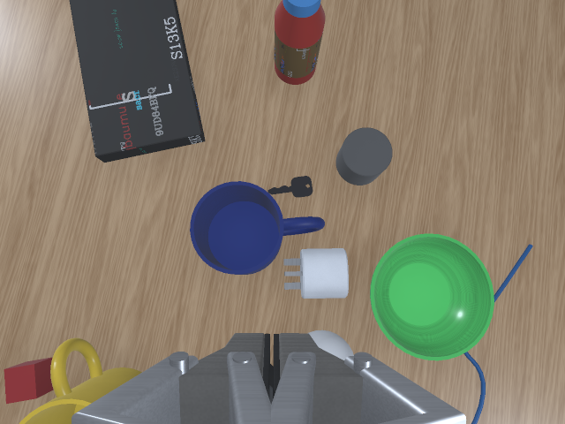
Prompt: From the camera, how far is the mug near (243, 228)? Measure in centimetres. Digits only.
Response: 39.6

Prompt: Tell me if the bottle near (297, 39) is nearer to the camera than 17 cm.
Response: Nope.

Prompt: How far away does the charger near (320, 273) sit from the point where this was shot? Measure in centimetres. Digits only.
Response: 35.8

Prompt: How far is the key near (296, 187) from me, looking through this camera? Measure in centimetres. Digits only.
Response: 40.4

